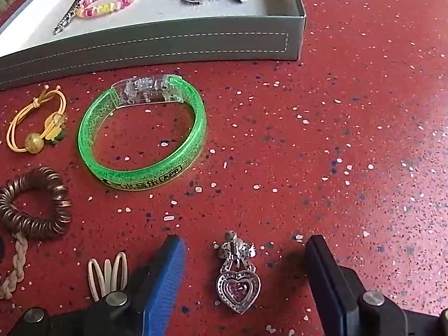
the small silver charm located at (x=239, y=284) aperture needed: 1.5 centimetres
